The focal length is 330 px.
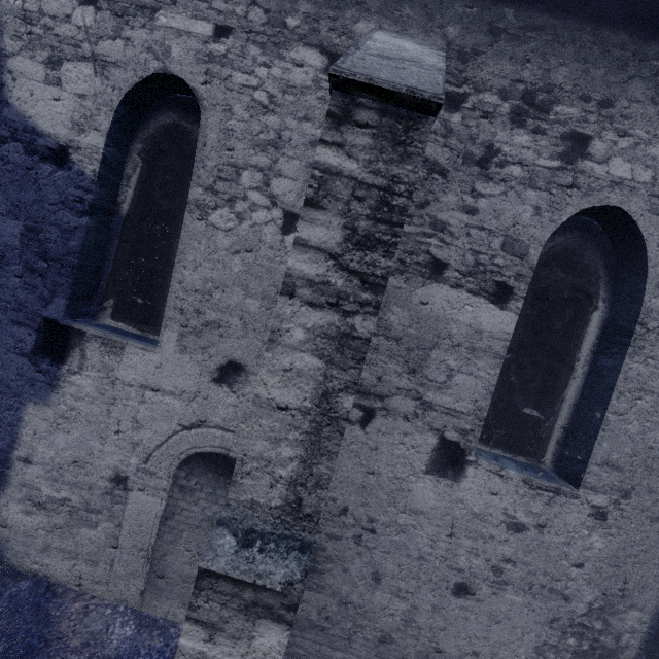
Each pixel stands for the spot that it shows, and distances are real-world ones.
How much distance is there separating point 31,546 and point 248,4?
593 cm

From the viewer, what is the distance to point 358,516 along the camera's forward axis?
11.1ft

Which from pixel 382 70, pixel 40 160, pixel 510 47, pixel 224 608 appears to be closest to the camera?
pixel 224 608

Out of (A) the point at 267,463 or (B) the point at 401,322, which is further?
(B) the point at 401,322

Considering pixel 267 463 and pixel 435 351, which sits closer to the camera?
pixel 267 463

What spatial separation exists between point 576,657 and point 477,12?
6341mm

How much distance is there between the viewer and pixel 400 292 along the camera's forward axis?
10.5 ft

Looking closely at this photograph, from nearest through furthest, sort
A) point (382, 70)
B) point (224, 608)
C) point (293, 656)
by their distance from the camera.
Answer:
point (224, 608), point (382, 70), point (293, 656)

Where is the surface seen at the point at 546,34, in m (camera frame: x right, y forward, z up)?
(1.96, 2.97, 2.66)

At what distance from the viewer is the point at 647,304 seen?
3094 mm

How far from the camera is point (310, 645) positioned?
3492 mm

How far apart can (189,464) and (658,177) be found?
17.3 ft

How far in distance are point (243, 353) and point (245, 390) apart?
0.38m

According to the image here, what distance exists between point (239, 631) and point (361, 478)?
5.54 ft

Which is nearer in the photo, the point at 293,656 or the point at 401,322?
the point at 401,322

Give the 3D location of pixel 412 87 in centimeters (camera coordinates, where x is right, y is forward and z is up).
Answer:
(48, 191, 140)

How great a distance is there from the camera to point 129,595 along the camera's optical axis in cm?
355

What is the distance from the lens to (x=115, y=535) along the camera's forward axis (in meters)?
3.51

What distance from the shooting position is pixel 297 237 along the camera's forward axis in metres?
2.02

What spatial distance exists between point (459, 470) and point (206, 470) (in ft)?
8.45

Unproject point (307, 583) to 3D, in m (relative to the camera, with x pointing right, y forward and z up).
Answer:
(-0.23, 3.45, -2.65)

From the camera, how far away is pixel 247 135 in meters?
3.16

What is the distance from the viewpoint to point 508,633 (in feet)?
11.1
